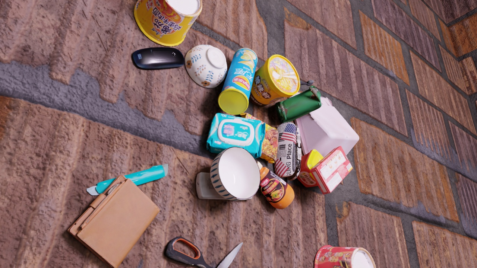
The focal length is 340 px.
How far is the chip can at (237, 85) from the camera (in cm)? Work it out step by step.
Edge pixels: (252, 50), (228, 114)
Physical size across the line of sight ≈ 17.2 cm
Size in the image = sqrt((252 - 228)^2 + (114 - 50)^2) = 68 px
Distance from the camera = focal length * physical size / size in the image = 340 * 17.2 / 68 = 86.0 cm
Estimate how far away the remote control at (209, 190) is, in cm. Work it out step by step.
Edge pixels: (197, 174), (231, 199)
Physical size across the line of sight ≈ 9.7 cm
Size in the image = sqrt((231 - 197)^2 + (199 - 174)^2) = 42 px
Distance from the camera = focal length * physical size / size in the image = 340 * 9.7 / 42 = 78.5 cm
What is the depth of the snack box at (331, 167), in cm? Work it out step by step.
Edge pixels: (317, 184), (347, 157)
Physical size across the line of sight ≈ 10.8 cm
Size in the image = sqrt((347 - 317)^2 + (184 - 157)^2) = 40 px
Distance from the camera = focal length * physical size / size in the image = 340 * 10.8 / 40 = 91.8 cm
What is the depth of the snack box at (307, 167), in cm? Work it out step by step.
Edge pixels: (314, 149), (306, 187)
Physical size across the line of sight ≈ 10.9 cm
Size in the image = sqrt((314 - 306)^2 + (187 - 149)^2) = 39 px
Distance from the camera = focal length * physical size / size in the image = 340 * 10.9 / 39 = 95.0 cm
